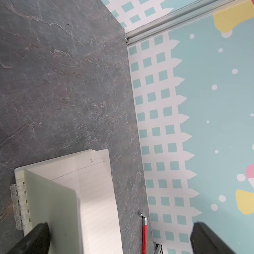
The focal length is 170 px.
whats the distance gripper tips -> the lined page at (99, 199)
I estimate 228 millimeters.
